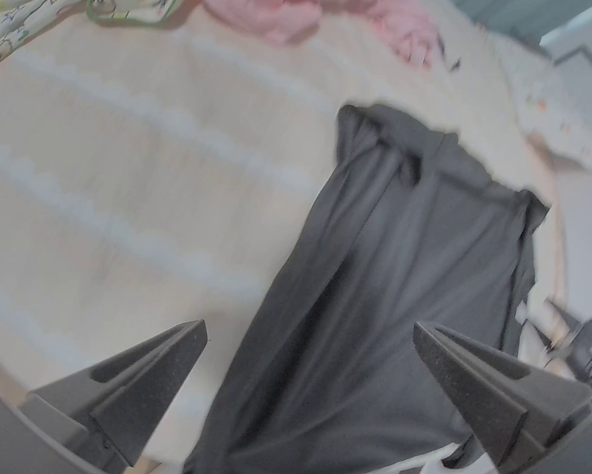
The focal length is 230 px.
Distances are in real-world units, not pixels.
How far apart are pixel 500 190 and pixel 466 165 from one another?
0.341ft

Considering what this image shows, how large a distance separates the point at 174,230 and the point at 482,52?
94.8 centimetres

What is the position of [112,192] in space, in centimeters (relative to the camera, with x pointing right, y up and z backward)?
(-11.2, 2.5, -11.4)

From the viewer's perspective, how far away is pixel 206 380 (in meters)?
0.12

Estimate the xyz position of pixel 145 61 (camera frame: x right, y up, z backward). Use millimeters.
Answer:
(-119, 131, -125)

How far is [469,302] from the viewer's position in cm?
20.6

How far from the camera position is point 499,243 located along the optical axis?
0.817 ft

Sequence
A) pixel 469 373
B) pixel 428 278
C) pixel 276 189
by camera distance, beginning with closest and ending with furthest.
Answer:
pixel 469 373
pixel 276 189
pixel 428 278

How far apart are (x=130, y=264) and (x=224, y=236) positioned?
59mm

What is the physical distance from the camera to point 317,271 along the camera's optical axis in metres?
0.15

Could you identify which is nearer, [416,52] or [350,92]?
[350,92]

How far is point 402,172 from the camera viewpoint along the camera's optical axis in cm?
19.1

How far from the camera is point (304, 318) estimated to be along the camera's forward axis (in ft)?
0.46

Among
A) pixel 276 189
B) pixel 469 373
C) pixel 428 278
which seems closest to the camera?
pixel 469 373

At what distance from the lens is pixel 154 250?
0.12m

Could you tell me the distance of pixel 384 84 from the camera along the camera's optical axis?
211 mm

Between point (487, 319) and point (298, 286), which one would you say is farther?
point (487, 319)

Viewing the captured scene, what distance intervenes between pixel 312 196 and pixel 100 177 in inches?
5.61

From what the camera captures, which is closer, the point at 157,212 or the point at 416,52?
the point at 157,212

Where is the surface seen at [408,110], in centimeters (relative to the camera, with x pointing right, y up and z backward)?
(13.1, 14.6, -22.0)

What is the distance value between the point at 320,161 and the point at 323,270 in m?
0.08

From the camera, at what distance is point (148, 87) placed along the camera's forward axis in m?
0.13

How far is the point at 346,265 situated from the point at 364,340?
5.7cm
